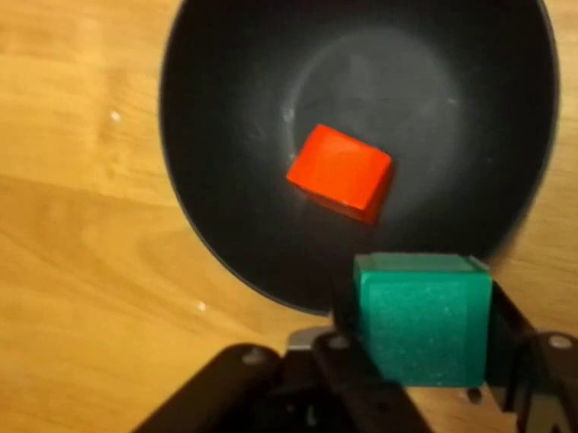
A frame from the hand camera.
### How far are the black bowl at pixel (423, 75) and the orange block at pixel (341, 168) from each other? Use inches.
Estimated: 2.6 inches.

